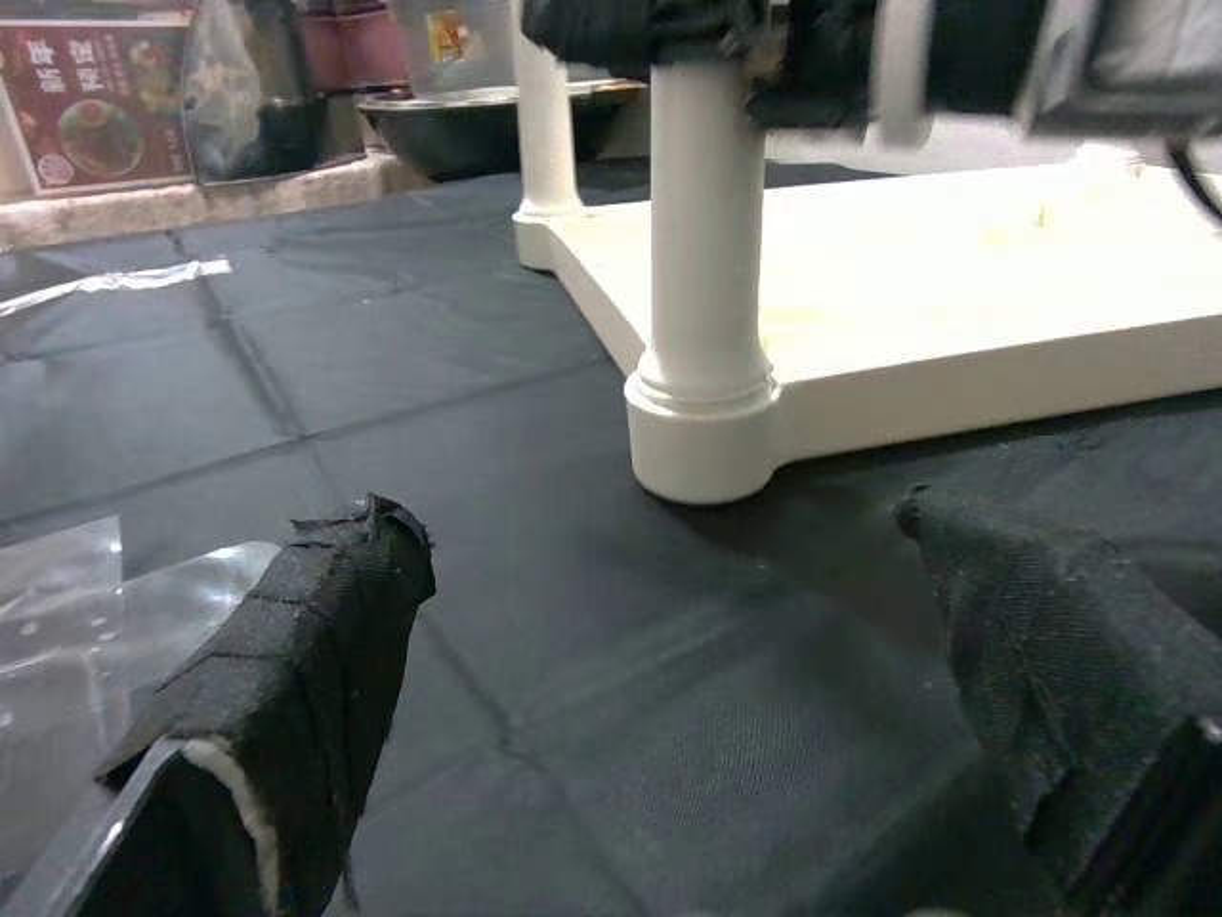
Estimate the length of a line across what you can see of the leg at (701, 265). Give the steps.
True span ≈ 14.0 cm
Edges: (701, 63), (701, 501)
Apparent span = 501 - 63 = 438 px
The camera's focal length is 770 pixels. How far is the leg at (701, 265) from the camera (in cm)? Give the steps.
Distance from the camera = focal length × true span / apparent span = 770 × 14.0 / 438 = 24.6 cm
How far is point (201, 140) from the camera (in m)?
1.029
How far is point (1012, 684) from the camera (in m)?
0.077
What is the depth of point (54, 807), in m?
0.177
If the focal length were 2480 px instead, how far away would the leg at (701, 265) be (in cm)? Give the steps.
Distance from the camera = focal length × true span / apparent span = 2480 × 14.0 / 438 = 79.3 cm
